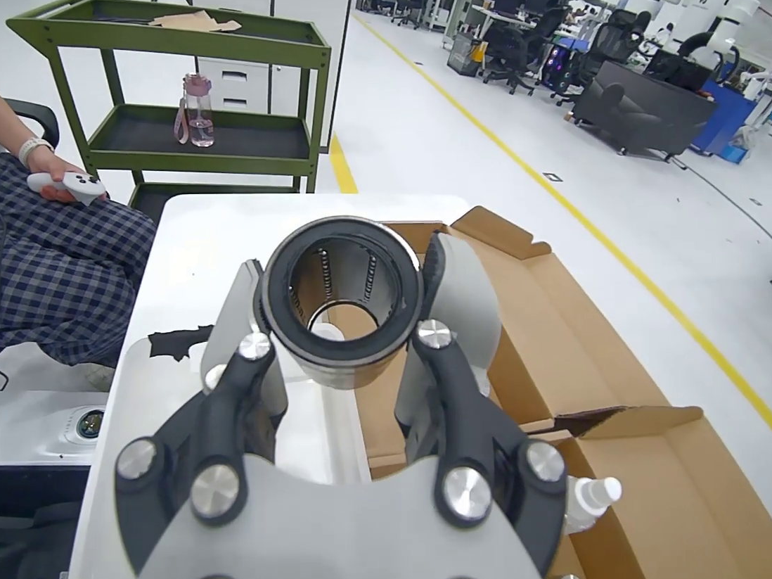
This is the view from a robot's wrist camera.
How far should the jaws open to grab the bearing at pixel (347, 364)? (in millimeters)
about 51 mm

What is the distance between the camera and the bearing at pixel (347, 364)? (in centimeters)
about 9.6 cm

